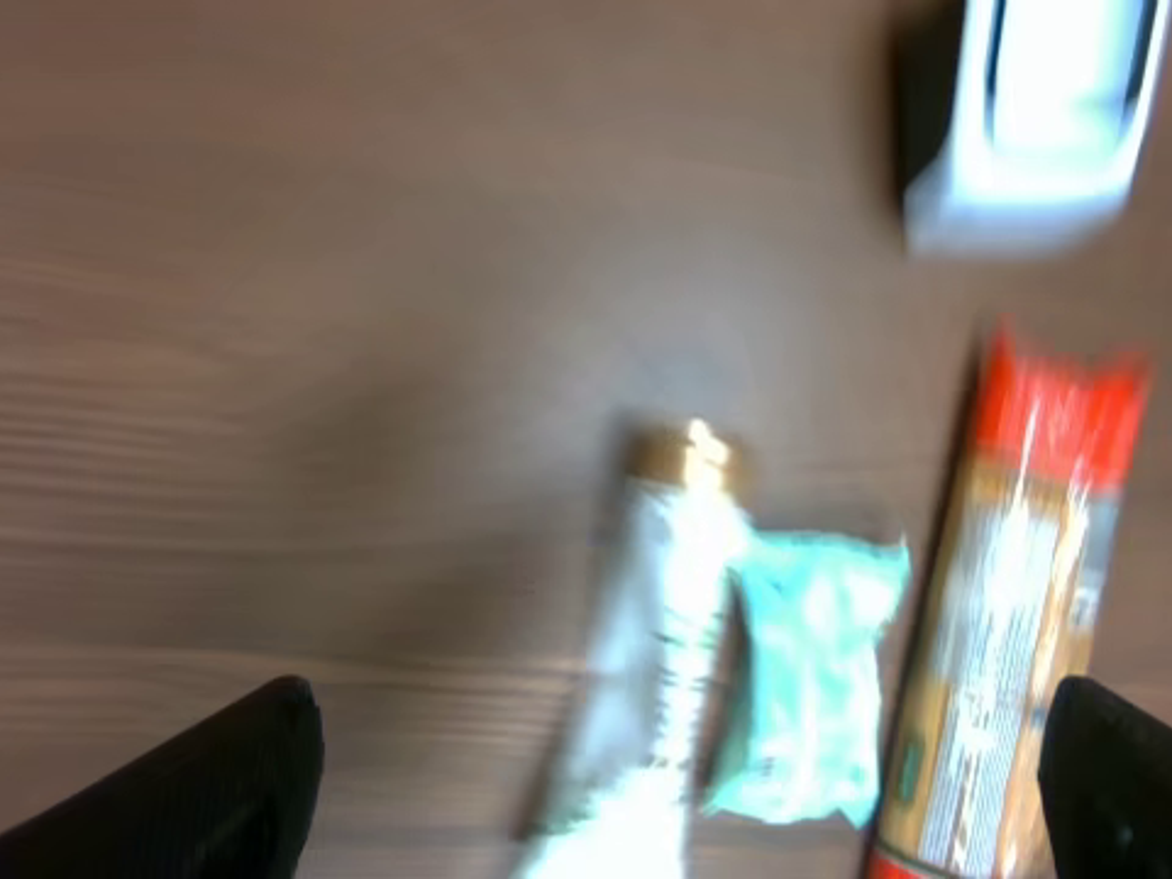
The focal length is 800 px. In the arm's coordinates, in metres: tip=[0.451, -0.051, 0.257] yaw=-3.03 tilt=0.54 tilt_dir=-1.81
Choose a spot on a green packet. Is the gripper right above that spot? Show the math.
Green packet: pixel (819, 582)
Spot straight below the gripper: (544, 544)
Error right in the picture ≈ 0.119 m
Error up in the picture ≈ -0.015 m
Picture right, in the arm's axes = (cos(yaw), sin(yaw)) = (cos(-3.03), sin(-3.03)) = (-0.994, -0.111)
Picture up, in the arm's axes = (-sin(yaw), cos(yaw)) = (0.111, -0.994)
Move = error right × picture right + error up × picture up = 0.119 × (-0.994, -0.111) + (-0.015) × (0.111, -0.994) = (-0.120, 0.002) m
Target = tip + move = (0.451, -0.051) + (-0.120, 0.002) = (0.331, -0.049) m
Length of the move = √((-0.120)² + 0.002²) = 0.120 m
Lined up (within 0.02 m)? 0.120 ≥ 0.02, so no
